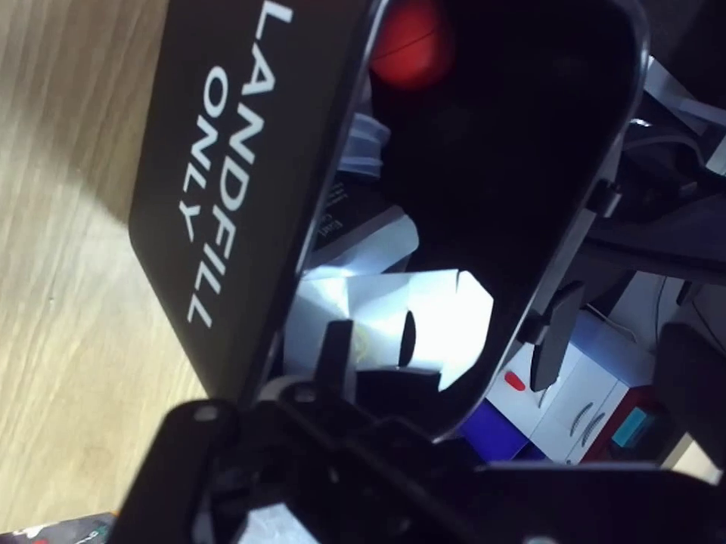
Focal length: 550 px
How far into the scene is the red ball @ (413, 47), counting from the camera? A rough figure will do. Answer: Approx. 0.25 metres.
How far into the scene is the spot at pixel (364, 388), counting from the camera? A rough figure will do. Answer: Approx. 0.22 metres.
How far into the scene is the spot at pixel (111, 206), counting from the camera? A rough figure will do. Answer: Approx. 0.28 metres.
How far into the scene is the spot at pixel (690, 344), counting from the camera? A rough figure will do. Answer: Approx. 0.14 metres.
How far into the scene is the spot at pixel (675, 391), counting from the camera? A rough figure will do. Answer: Approx. 0.14 metres.
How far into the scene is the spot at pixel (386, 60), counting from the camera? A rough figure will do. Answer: Approx. 0.26 metres.
